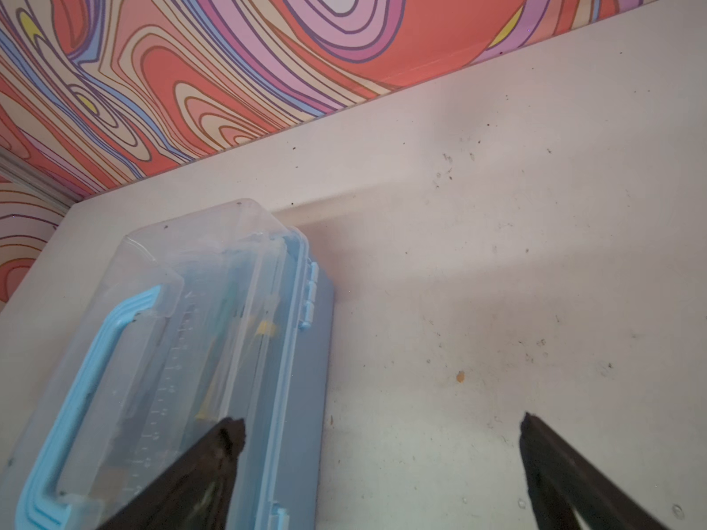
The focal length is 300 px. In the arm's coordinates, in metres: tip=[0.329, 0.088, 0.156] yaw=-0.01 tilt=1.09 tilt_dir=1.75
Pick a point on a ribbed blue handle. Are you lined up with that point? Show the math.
Ribbed blue handle: at (80, 390)
Going straight down, the gripper lands at: (440, 455)
Offset right in the picture ≈ -0.200 m
Offset up in the picture ≈ 0.033 m
Picture right, in the arm's axes = (cos(yaw), sin(yaw)) = (cos(-0.01), sin(-0.01)) = (1.000, -0.010)
Picture up, in the arm's axes = (-sin(yaw), cos(yaw)) = (0.010, 1.000)
Move = offset right · picture right + offset up · picture up = -0.200 · (1.000, -0.010) + 0.033 · (0.010, 1.000) = (-0.200, 0.035) m
Goal = tip + move = (0.329, 0.088) + (-0.200, 0.035) = (0.129, 0.123) m
Length of the move = √((-0.200)² + 0.035²) = 0.203 m
Lined up (within 0.02 m)? 0.203 ≥ 0.02, so no
